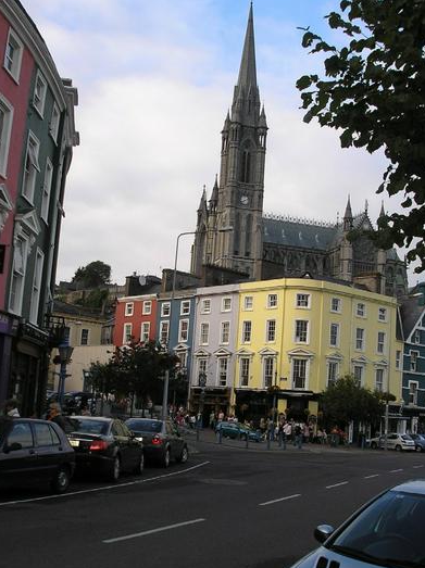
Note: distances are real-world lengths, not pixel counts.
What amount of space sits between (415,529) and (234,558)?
3974 millimetres

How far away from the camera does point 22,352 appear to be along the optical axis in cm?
2533

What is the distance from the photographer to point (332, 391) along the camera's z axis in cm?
5813

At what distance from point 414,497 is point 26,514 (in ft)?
24.4

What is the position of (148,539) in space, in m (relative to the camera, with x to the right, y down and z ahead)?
(-0.88, 3.52, 9.97)

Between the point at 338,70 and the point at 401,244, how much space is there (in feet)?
6.32

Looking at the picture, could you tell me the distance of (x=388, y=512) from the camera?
5.91m

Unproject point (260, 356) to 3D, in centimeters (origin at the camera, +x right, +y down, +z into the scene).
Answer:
(411, 626, 6250)

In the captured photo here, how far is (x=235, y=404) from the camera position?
63.5 m

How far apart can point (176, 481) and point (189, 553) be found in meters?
9.66

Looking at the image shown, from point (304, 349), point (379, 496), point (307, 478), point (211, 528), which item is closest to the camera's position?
point (379, 496)

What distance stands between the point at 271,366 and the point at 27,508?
50451 millimetres

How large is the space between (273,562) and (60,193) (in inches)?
1023

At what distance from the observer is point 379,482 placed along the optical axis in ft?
72.8

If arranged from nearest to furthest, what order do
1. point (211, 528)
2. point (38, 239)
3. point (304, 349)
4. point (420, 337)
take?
point (211, 528), point (38, 239), point (304, 349), point (420, 337)

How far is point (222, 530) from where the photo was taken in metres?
11.2

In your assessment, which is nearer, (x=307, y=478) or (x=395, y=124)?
(x=395, y=124)

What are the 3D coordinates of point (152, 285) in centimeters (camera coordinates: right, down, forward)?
(-640, 12, 7775)

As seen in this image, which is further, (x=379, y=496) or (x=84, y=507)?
(x=84, y=507)

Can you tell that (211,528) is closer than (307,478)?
Yes

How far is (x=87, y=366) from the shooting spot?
2869 inches

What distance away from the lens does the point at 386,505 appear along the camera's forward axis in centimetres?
600

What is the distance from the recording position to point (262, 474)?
22766 mm
